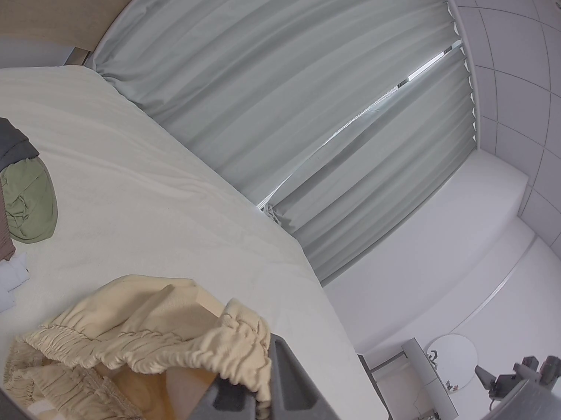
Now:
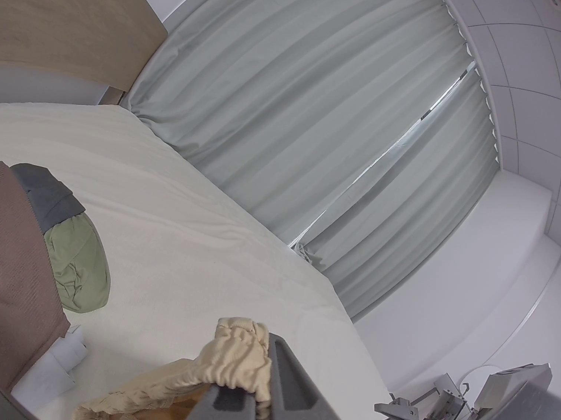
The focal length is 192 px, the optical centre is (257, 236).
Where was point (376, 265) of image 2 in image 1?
[345, 229]
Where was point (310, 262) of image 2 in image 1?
[279, 223]
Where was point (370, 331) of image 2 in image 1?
[338, 294]
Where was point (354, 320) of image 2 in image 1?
[323, 284]
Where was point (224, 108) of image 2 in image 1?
[190, 64]
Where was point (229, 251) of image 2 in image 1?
[187, 201]
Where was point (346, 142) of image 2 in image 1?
[316, 103]
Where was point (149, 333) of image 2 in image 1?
[92, 264]
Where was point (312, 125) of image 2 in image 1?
[282, 83]
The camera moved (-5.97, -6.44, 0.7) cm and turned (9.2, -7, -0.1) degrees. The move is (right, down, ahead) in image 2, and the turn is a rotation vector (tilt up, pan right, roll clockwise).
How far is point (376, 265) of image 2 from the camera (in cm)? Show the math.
In image 1: (345, 229)
Lens distortion: too large to triangulate
Estimated depth ≈ 157.2 cm
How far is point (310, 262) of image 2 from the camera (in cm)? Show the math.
In image 1: (279, 223)
Lens distortion: small
With the camera's turn undone = (279, 223) rotated by (-9.2, 7, 0.1) degrees = (303, 254)
Parallax in y = 254 − 262 = -8 px, too small to triangulate
Estimated depth ≈ 148.8 cm
